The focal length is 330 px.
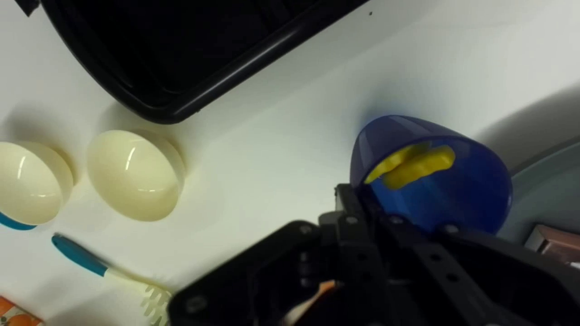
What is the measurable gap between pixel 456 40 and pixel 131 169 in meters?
0.280

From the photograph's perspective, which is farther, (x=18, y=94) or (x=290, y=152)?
(x=18, y=94)

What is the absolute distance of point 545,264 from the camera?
0.331 feet

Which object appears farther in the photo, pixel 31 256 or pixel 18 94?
pixel 31 256

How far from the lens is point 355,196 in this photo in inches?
6.01

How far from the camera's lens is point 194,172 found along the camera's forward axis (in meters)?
0.291

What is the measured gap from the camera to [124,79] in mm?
242

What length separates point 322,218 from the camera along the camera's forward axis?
5.67 inches

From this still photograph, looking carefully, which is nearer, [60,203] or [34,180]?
[60,203]

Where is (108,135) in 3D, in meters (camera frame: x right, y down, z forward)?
(-0.143, -0.022, 0.260)

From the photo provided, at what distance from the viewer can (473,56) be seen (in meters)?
0.205

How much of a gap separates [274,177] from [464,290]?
201mm

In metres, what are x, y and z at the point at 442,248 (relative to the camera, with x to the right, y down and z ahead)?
(0.046, 0.026, 0.102)

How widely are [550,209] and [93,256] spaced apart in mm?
434

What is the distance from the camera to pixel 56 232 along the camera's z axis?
37.3 cm

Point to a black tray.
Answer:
[181,106]

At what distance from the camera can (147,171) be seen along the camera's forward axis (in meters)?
0.302

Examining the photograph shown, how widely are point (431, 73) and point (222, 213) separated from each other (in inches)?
8.12
